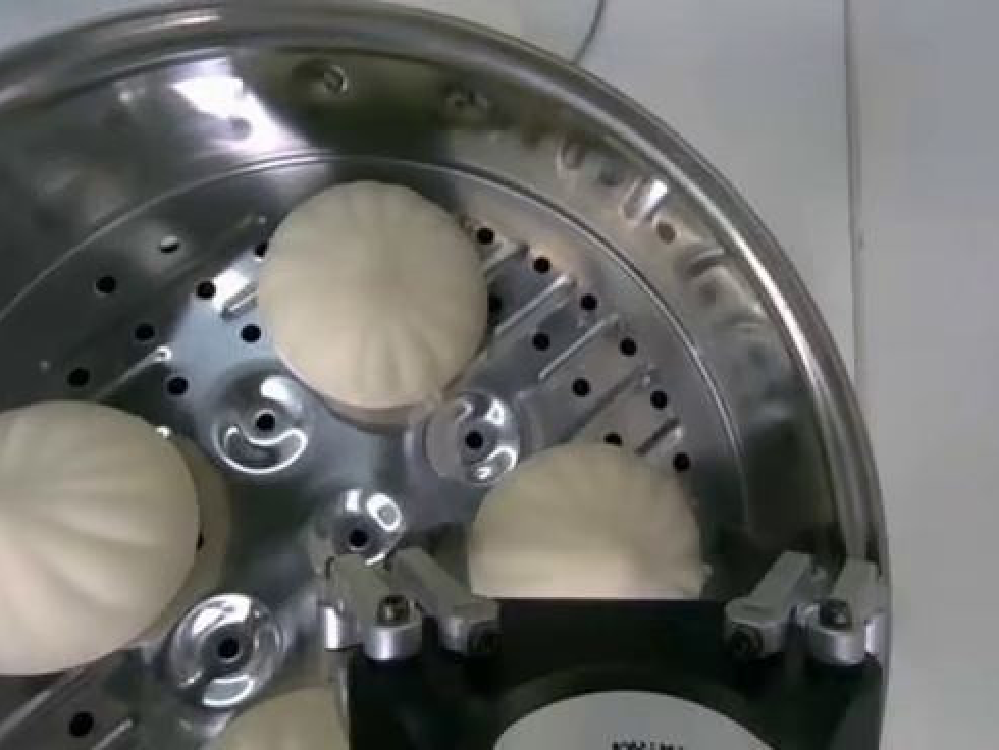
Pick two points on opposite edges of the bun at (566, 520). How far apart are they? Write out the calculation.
Physical size ≈ 6.8 cm
Endpoints: (476, 520), (696, 520)
Size in pixels = 696 - 476 = 220 px
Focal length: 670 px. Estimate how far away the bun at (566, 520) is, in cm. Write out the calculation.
Depth = focal length × physical size / size in pixels = 670 × 6.8 / 220 = 20.7 cm
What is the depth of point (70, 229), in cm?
22.7
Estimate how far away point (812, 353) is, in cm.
18.8
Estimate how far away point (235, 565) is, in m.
0.220
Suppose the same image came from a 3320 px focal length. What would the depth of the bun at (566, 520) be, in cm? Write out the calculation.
Depth = focal length × physical size / size in pixels = 3320 × 6.8 / 220 = 102.6 cm
